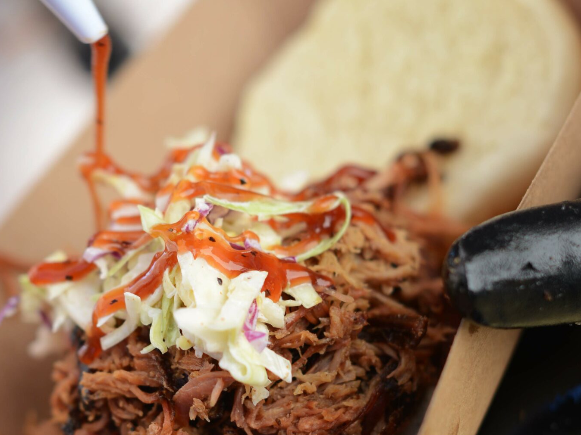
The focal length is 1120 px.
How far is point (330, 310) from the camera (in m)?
0.276
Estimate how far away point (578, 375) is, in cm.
29.1
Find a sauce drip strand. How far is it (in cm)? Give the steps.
Pixel: (99, 125)
Edges: (88, 271), (105, 32)
Apparent size = √((105 − 88)² + (271 − 32)²) = 240 px
Physical size ≈ 6.5 cm
Depth = focal length × physical size / apparent size = 1120 × 6.5 / 240 = 30.3 cm
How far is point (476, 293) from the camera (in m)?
0.245
